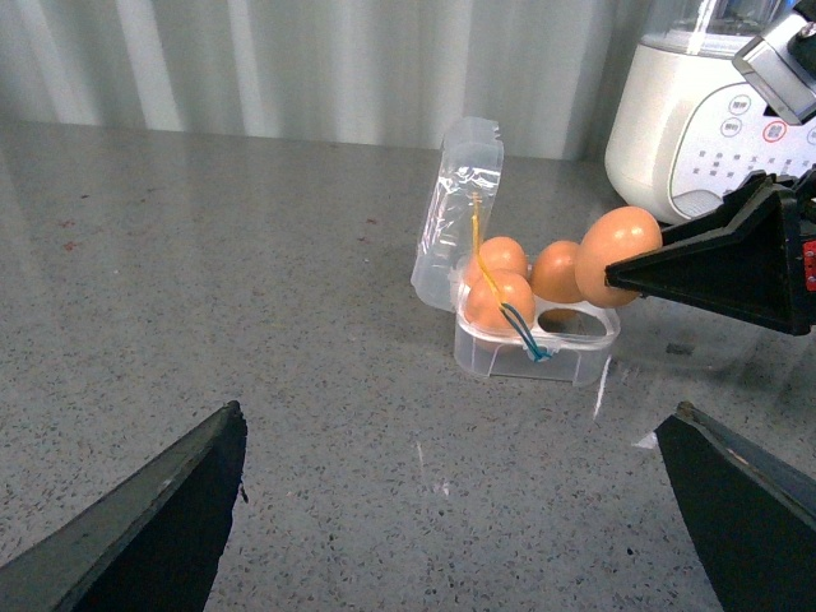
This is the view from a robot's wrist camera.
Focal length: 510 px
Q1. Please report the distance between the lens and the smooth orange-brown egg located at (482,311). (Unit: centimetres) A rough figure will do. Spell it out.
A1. thirty centimetres

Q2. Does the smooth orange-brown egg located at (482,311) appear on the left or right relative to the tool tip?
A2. right

